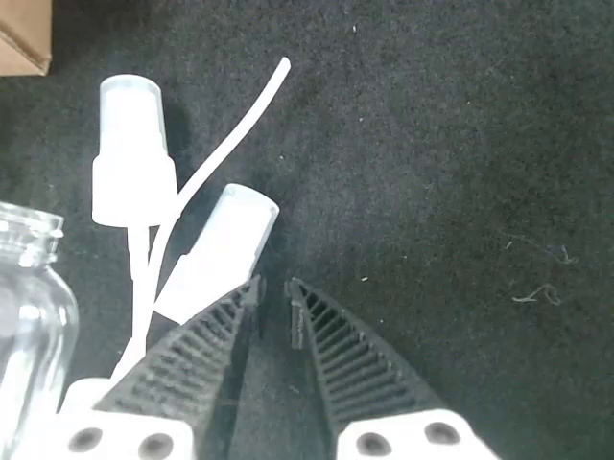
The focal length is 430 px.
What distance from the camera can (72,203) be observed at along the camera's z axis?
0.14 m

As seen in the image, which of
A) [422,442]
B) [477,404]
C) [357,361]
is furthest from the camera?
[477,404]

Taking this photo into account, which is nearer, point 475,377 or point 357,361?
point 357,361

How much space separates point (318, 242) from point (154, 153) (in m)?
0.06

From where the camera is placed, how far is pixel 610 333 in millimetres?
142

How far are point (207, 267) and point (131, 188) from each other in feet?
0.10

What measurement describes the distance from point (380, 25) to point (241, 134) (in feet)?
0.20

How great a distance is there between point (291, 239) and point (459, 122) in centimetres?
6.8

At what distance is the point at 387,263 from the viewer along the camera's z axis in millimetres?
141

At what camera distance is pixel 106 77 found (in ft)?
0.47

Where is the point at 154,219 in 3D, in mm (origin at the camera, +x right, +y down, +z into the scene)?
(-42, -1, 126)

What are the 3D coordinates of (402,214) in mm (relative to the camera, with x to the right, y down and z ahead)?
(33, -4, 143)

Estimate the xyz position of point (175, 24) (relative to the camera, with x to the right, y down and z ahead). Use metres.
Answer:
(-0.042, -0.067, 0.145)

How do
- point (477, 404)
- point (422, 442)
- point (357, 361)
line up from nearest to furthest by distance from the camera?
point (422, 442) < point (357, 361) < point (477, 404)

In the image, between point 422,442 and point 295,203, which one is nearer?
point 422,442

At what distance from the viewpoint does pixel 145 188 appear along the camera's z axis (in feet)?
0.40

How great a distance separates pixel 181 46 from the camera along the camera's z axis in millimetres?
145

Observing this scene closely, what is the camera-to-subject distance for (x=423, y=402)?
0.283 feet

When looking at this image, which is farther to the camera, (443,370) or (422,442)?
(443,370)

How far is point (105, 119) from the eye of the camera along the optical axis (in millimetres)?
129

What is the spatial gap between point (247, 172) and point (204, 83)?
0.107 feet

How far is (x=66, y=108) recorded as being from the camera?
14.2 cm
